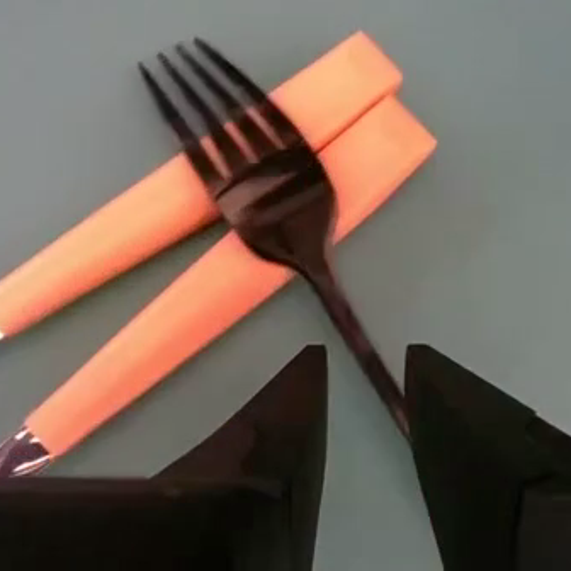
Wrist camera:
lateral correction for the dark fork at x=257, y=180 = left
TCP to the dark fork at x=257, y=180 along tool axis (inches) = 1.0
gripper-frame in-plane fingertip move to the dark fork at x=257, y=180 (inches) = left by 0.9; up by 1.3
